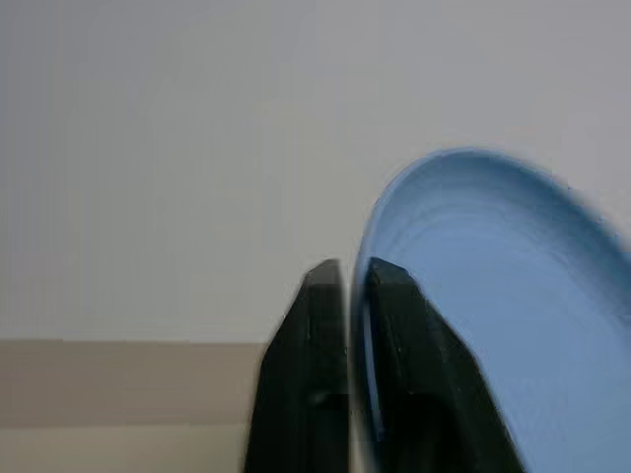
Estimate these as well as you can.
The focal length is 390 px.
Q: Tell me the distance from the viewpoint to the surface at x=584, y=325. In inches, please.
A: Looks like 6.8 in.
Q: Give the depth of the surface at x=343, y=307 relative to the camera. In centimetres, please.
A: Estimated at 7.4 cm.
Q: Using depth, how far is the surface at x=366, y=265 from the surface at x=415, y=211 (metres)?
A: It comes to 0.060 m.
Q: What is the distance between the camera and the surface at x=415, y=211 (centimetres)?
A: Looks like 14.4 cm.
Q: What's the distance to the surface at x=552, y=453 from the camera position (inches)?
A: Approximately 4.9 in.
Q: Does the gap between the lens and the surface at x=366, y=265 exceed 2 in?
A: yes
